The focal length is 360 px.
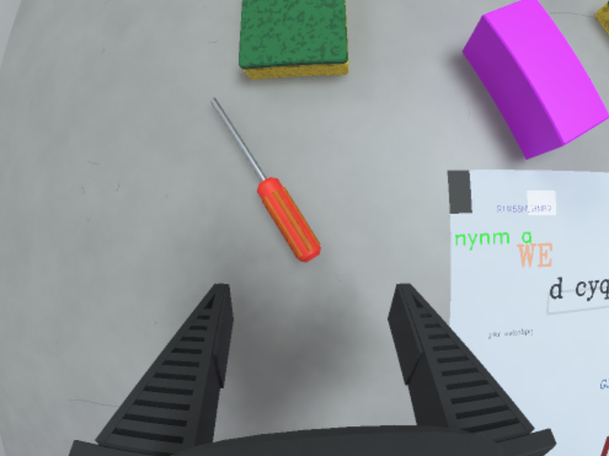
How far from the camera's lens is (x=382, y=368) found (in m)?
0.229

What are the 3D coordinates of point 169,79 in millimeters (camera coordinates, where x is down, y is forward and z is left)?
(-116, 248, 102)

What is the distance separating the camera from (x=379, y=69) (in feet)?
0.741

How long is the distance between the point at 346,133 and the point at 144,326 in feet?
0.679

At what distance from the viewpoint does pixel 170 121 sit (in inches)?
9.76

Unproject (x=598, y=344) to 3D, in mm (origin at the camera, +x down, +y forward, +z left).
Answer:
(85, 203, -229)

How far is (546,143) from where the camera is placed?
177 millimetres

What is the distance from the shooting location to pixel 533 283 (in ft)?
0.697

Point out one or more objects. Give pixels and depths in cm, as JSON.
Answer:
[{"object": "screwdriver", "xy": [278, 203], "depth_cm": 22.0}, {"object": "sponge", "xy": [293, 15], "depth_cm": 20.8}, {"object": "block", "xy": [534, 78], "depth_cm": 16.2}]

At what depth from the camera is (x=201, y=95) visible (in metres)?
0.244

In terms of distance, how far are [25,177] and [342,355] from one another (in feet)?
1.079

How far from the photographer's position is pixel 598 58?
199 millimetres

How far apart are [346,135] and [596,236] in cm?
19.8

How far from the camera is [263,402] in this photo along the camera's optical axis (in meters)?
0.241

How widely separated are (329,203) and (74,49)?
279 mm
